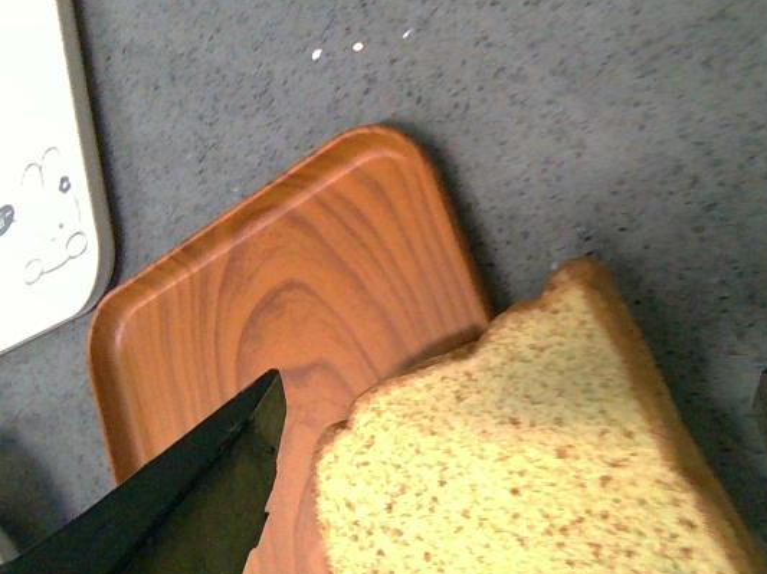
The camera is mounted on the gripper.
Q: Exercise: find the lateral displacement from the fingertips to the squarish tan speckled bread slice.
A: Something like 1.0 centimeters to the right.
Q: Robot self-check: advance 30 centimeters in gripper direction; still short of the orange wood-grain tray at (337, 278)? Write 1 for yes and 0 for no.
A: 0
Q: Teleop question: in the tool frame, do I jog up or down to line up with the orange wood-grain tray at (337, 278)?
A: It's down in the gripper's frame.
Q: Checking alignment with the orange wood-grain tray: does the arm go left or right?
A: For the orange wood-grain tray, it's left.
